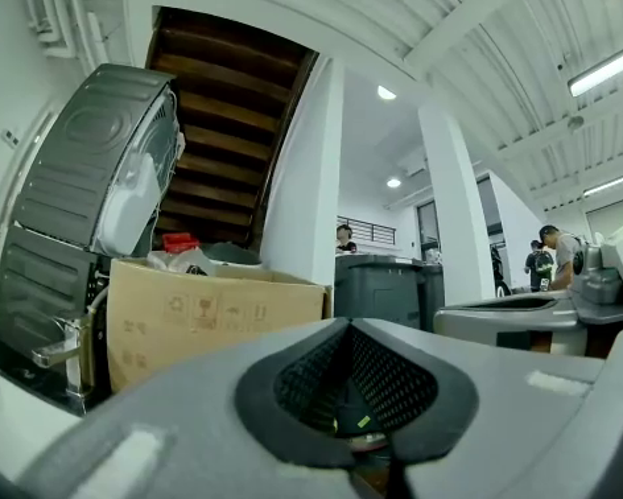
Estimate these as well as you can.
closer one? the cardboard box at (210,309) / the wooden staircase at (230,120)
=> the cardboard box
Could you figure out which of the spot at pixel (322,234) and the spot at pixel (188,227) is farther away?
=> the spot at pixel (188,227)
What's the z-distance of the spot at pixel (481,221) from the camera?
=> 92 cm
